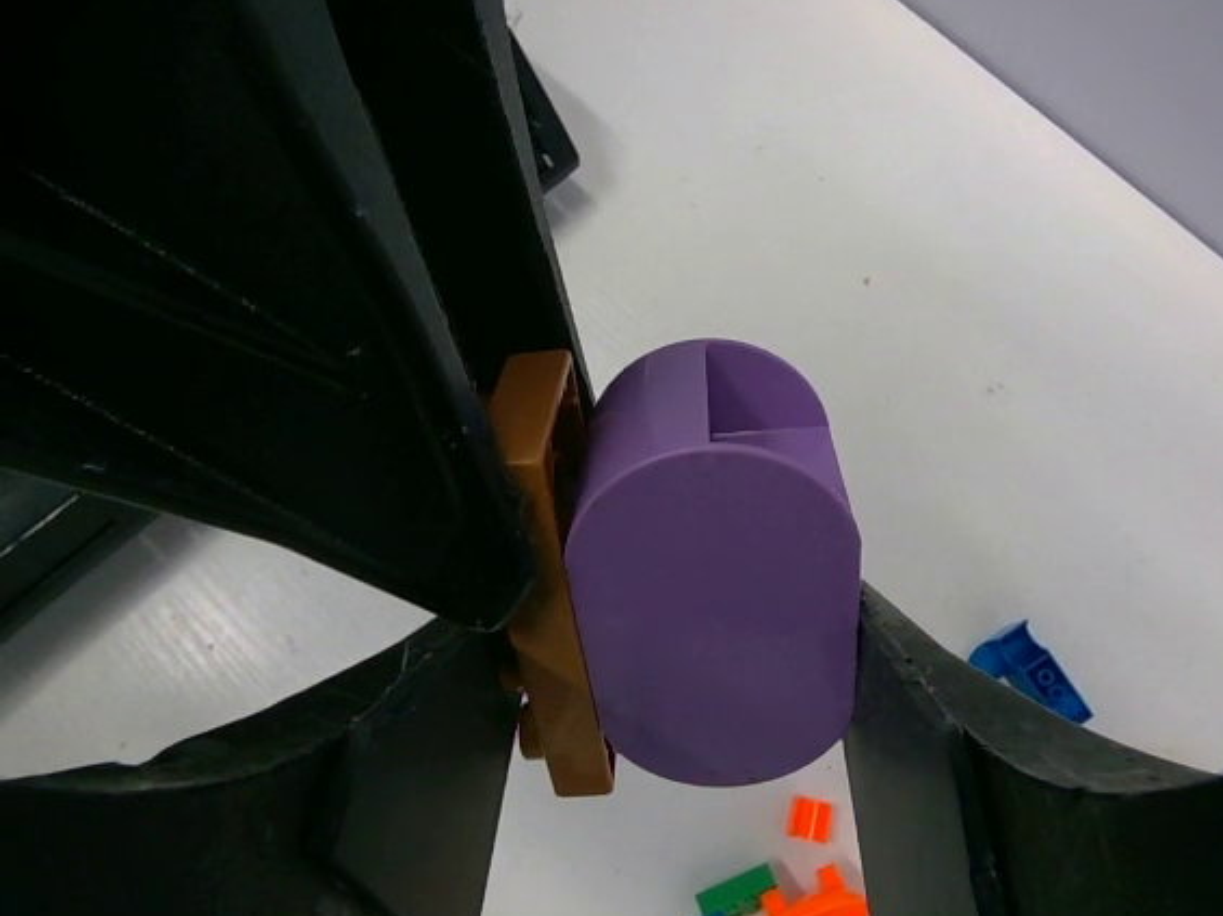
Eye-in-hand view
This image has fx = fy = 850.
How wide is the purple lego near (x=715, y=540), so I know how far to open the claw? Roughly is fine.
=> 4 cm
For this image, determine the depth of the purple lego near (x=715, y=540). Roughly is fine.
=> 11 cm
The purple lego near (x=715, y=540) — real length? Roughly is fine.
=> 7 cm
